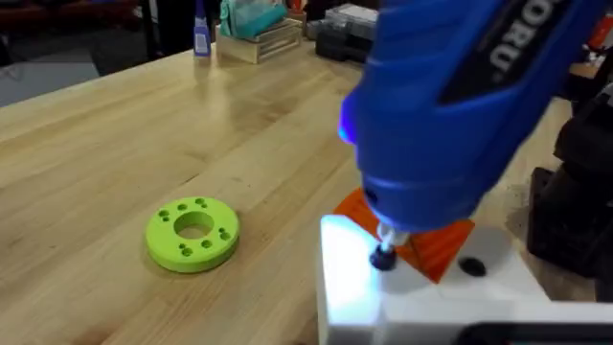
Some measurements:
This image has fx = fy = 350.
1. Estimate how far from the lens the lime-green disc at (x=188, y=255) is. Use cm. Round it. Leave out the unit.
33
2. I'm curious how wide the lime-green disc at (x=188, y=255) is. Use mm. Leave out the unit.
87
